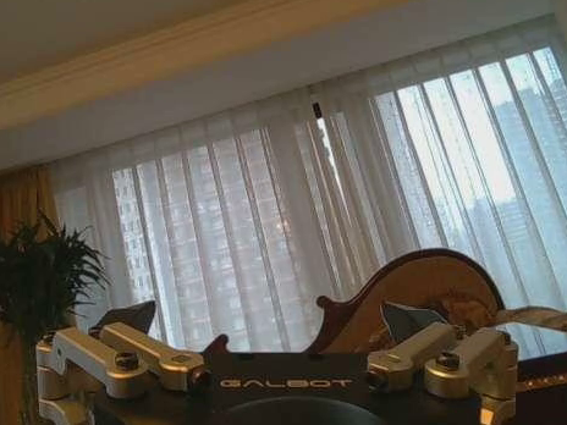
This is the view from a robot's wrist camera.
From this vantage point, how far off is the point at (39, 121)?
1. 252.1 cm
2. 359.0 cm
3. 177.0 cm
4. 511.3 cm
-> 1. 252.1 cm
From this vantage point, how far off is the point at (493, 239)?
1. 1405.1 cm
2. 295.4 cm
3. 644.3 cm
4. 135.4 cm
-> 2. 295.4 cm
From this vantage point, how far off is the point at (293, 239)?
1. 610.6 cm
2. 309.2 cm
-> 2. 309.2 cm
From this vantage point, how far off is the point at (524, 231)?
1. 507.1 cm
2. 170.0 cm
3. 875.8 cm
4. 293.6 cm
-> 4. 293.6 cm
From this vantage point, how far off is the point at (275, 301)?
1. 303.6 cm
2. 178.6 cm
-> 1. 303.6 cm
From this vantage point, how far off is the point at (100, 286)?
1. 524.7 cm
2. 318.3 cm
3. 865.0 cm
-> 2. 318.3 cm
